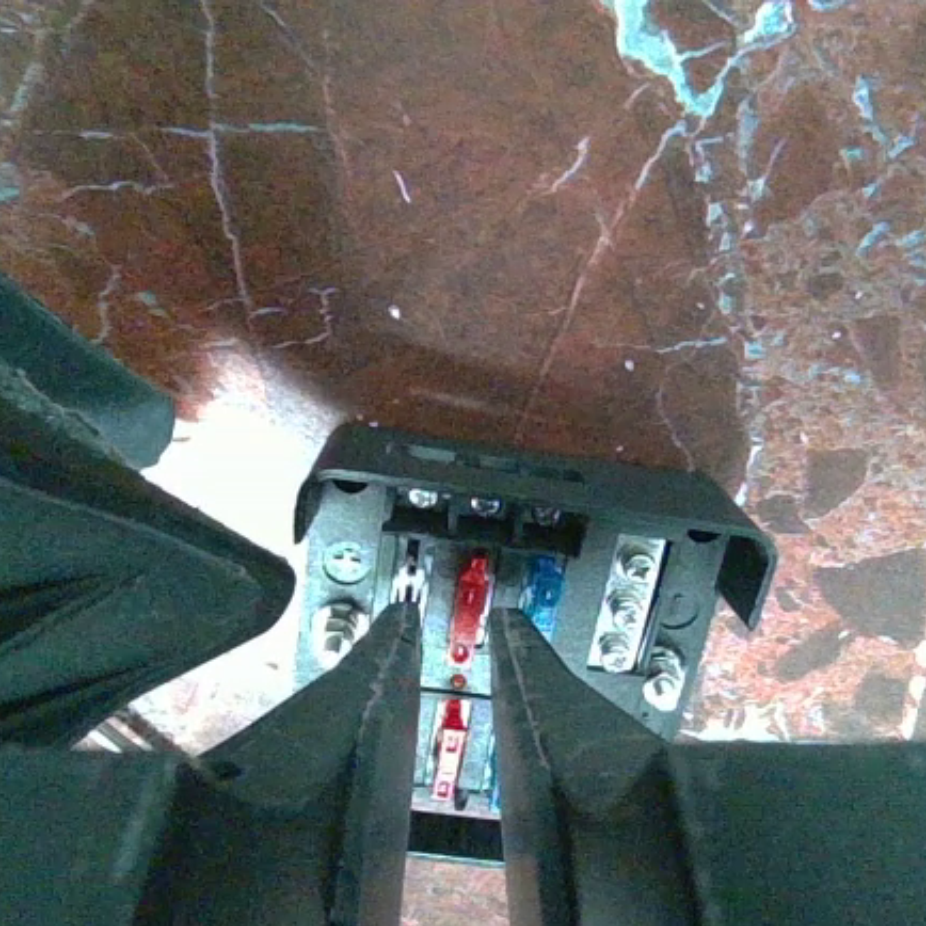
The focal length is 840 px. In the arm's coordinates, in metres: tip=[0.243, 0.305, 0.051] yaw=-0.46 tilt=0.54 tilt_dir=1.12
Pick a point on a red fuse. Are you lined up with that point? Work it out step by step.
Red fuse: at (476, 581)
Where the gripper would land: (431, 585)
Offset right in the picture ~ 0.008 m
Offset up in the picture ~ 0.002 m
Picture right, in the arm's axes = (cos(yaw), sin(yaw)) = (cos(-0.46), sin(-0.46)) = (0.896, -0.444)
Picture up, in the arm's axes = (-sin(yaw), cos(yaw)) = (0.444, 0.896)
Move = offset right * picture right + offset up * picture up = 0.008 * (0.896, -0.444) + 0.002 * (0.444, 0.896) = (0.008, -0.002) m
Target = tip + move = (0.243, 0.305) + (0.008, -0.002) = (0.251, 0.303) m
Distance to move = sqrt(0.008**2 + (-0.002)**2) = 0.008 m
Lined up (within 0.02 m)? 0.008 < 0.02, so yes
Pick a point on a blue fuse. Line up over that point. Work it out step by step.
Blue fuse: at (543, 596)
Where the gripper would land: (431, 585)
Offset right in the picture ~ 0.021 m
Offset up in the picture ~ -0.001 m
Picture right, in the arm's axes = (cos(yaw), sin(yaw)) = (cos(-0.46), sin(-0.46)) = (0.896, -0.444)
Picture up, in the arm's axes = (-sin(yaw), cos(yaw)) = (0.444, 0.896)
Move = offset right * picture right + offset up * picture up = 0.021 * (0.896, -0.444) + (-0.001) * (0.444, 0.896) = (0.018, -0.010) m
Target = tip + move = (0.243, 0.305) + (0.018, -0.010) = (0.261, 0.295) m
Distance to move = sqrt(0.018**2 + (-0.010)**2) = 0.021 m
Lined up before the move (within 0.02 m)? 0.021 >= 0.02, so no
